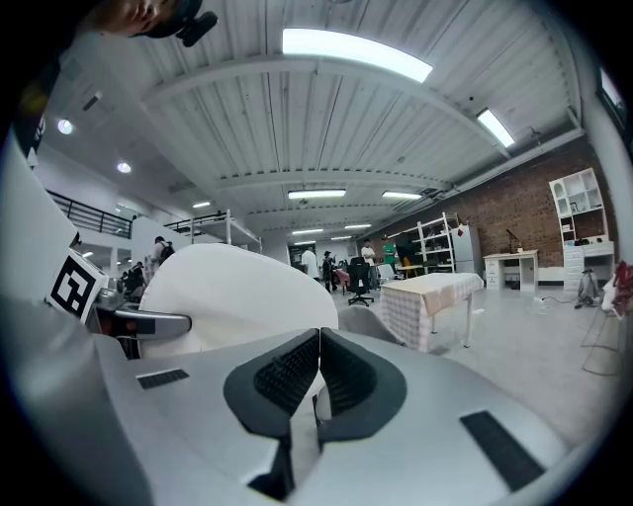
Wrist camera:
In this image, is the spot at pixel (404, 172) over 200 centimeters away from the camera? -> Yes.
